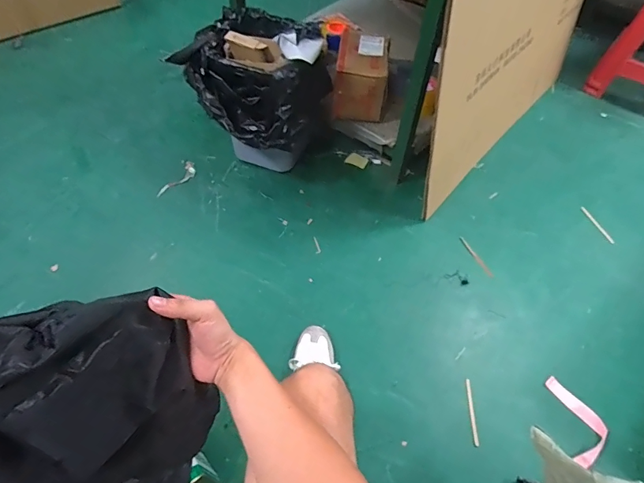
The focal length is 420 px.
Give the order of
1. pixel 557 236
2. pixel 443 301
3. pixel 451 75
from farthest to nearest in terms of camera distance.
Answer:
pixel 557 236
pixel 443 301
pixel 451 75

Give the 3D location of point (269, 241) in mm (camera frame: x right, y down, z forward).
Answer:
(-157, -1, 1238)

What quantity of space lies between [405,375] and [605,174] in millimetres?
1045

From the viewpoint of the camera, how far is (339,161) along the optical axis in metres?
1.441

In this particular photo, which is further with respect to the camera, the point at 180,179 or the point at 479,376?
the point at 180,179

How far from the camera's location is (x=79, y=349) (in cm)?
41.6

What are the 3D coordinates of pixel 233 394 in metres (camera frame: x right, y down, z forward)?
(-0.097, 0.169, 0.460)

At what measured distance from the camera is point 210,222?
4.166ft

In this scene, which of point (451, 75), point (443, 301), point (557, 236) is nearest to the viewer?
point (451, 75)

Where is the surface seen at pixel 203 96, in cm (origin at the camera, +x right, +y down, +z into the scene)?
(-33.0, -40.6, 116.4)

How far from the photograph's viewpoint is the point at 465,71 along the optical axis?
1.060 meters

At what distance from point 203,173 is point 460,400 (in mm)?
1019

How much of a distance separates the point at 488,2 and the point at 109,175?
1195 millimetres

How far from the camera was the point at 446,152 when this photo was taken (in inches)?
47.05

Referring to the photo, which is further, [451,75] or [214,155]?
[214,155]

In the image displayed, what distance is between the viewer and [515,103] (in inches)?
57.58

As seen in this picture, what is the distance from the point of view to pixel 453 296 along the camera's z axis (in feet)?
3.749

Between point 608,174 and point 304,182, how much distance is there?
1.053m

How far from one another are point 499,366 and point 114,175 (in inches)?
50.10

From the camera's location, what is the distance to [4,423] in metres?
0.404

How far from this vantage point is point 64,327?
402 mm

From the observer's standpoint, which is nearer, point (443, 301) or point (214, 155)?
point (443, 301)

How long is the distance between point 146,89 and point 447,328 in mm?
1343
